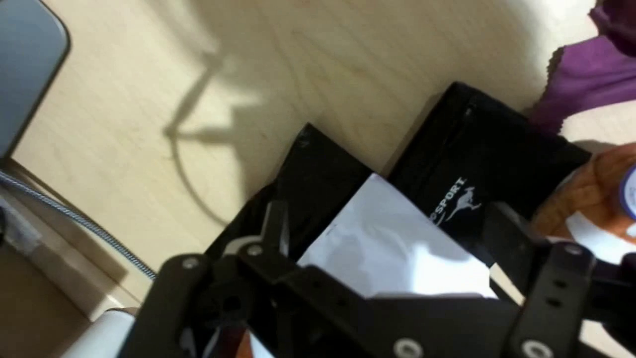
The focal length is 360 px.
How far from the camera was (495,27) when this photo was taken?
0.717 ft

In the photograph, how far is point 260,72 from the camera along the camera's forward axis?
0.261 m

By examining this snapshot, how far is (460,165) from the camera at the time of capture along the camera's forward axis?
0.251 metres

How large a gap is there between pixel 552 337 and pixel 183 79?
275mm

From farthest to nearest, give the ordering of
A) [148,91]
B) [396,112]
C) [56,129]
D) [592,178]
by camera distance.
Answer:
[56,129] → [148,91] → [396,112] → [592,178]

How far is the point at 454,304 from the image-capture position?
9.4cm

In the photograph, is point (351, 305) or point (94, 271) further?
point (94, 271)

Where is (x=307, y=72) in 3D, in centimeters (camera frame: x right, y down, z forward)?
(-0.9, -7.5, 25.4)

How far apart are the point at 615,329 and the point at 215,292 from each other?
4.89 inches

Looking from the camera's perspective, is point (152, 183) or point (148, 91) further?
point (152, 183)

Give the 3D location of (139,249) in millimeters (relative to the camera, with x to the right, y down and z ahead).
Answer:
(-181, 70, 366)

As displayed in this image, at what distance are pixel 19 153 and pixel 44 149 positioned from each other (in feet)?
0.101

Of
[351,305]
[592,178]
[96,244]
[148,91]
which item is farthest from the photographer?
[96,244]

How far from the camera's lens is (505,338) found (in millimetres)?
81

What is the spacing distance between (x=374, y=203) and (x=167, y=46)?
0.190 m

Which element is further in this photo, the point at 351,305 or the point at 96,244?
the point at 96,244

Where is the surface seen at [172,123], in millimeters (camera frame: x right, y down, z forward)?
(-120, -46, 295)

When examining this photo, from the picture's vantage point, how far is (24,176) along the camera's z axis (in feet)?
1.159

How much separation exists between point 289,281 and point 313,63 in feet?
0.626

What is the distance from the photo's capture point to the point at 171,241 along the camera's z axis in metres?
0.352

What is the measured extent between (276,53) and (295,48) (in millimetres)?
14

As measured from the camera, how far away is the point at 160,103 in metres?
0.290

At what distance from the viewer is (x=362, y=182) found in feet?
0.868
